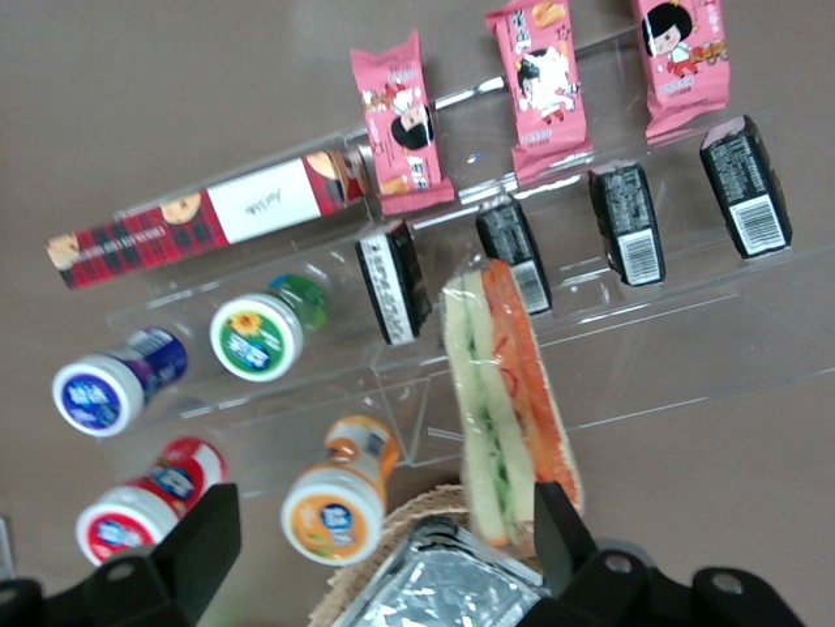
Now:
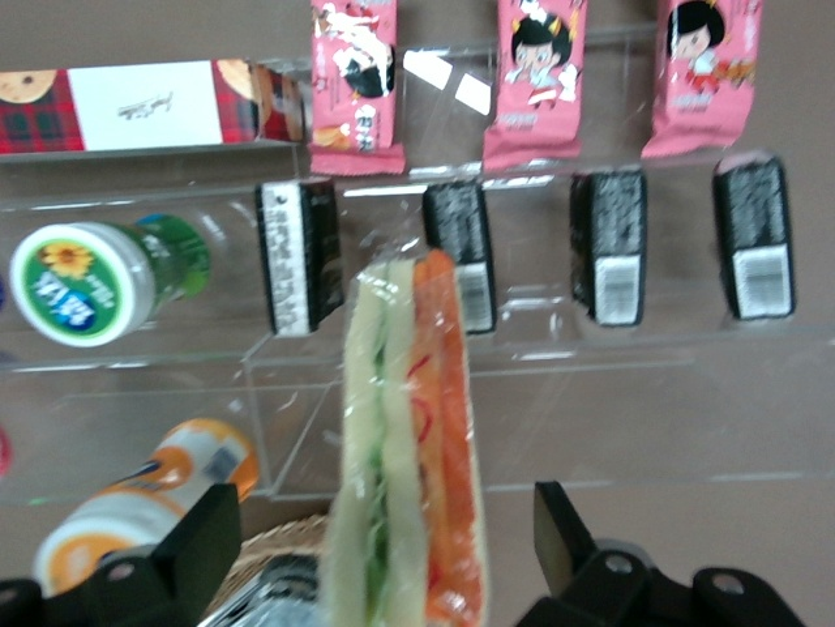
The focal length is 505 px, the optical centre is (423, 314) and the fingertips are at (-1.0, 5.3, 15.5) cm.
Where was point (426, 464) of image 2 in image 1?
[520, 411]
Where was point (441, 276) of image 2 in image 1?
[502, 278]
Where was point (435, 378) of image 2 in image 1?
[514, 351]
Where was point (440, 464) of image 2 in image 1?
[529, 409]
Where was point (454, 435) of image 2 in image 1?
[536, 387]
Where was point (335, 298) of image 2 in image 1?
[426, 308]
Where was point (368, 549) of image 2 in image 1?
[493, 472]
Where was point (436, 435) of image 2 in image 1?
[523, 390]
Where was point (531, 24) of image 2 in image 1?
[529, 61]
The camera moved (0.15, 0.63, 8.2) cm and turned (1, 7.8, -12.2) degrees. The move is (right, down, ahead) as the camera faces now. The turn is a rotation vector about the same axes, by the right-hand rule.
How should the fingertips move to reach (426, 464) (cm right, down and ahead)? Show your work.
In image 1: (520, 411)
Lens distortion: small
Corrected for the turn = (520, 411) rotated by (-1, -7.8, 12.2) degrees = (428, 430)
Parallax in y = 430 - 464 = -34 px
Pixels from centre = 430 - 314 = 116 px
Depth = (focal length · move down - pixels from centre · move ahead) / parallax = (505 · 0.63 - 116 · 8.2) / (-34) = (318.15 - 951.2) / (-34) = -633.05 / (-34) = 18.6 cm
Right of the camera = (x - centre x) · depth / focal length = (426 - 423) · 18.6 / 505 = 0.1 cm
Down from the camera = (y - centre y) · depth / focal length = (464 - 314) · 18.6 / 505 = 5.5 cm
Offset = (right, down, depth) - fingertips = (0.1, 5.5, 18.6) - (-1.0, 5.3, 15.5) = (1.1, 0.2, 3.1) cm
If I closed now, would that point be between the fingertips? no
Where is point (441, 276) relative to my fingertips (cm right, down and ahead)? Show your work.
In image 1: (502, 278)
Lens distortion: small
Corrected for the turn = (502, 278) rotated by (-1, -7.8, 12.2) degrees = (438, 297)
Parallax in y = 297 - 276 = 21 px
Pixels from centre = 297 - 314 = -17 px
Depth = (focal length · move down - pixels from centre · move ahead) / parallax = (505 · 0.63 - (-17) · 8.2) / 21 = (318.15 - (-139.4)) / 21 = 457.55 / 21 = 21.8 cm
Right of the camera = (x - centre x) · depth / focal length = (441 - 423) · 21.8 / 505 = 0.8 cm
Down from the camera = (y - centre y) · depth / focal length = (276 - 314) · 21.8 / 505 = -1.6 cm
Offset = (right, down, depth) - fingertips = (0.8, -1.6, 21.8) - (-1.0, 5.3, 15.5) = (1.8, -6.9, 6.3) cm
If I closed now, would that point be between the fingertips? no
